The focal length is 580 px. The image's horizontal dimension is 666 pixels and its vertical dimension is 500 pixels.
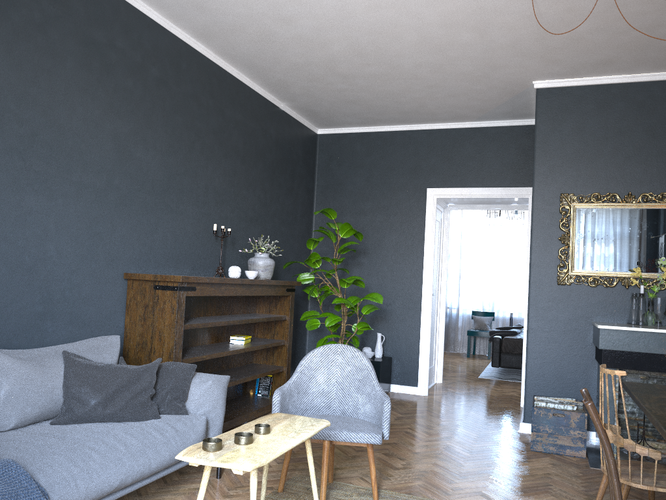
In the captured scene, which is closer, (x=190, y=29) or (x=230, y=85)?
(x=190, y=29)

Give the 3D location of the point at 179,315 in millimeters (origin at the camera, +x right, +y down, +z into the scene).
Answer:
(-993, 364, 3738)

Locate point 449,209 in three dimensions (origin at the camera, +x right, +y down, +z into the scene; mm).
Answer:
(1465, -621, 7277)

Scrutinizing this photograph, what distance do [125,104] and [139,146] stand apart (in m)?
0.29

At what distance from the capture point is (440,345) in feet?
23.6

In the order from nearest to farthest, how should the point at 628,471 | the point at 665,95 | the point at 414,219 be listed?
the point at 628,471 → the point at 665,95 → the point at 414,219

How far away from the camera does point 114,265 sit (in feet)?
12.4

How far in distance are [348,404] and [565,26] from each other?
9.54 ft

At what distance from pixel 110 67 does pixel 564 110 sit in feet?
11.8

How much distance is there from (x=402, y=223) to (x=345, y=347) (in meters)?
3.29

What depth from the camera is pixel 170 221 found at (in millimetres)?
4300

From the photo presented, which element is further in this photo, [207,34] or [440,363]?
[440,363]

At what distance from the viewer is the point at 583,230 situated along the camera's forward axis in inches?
188

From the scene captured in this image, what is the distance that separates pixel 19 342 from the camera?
10.2 ft

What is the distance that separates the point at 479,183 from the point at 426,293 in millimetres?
1327

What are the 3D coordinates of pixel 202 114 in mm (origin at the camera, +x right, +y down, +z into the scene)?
(-1051, -1167, 4648)

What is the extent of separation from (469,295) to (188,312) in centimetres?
719

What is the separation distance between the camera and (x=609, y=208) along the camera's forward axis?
15.5 ft

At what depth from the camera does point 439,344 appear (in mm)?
7189

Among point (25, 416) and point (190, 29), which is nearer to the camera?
point (25, 416)

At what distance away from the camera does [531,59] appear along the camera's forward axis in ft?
14.8

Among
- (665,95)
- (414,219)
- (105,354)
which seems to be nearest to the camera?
(105,354)

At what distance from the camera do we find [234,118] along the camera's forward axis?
5115 millimetres
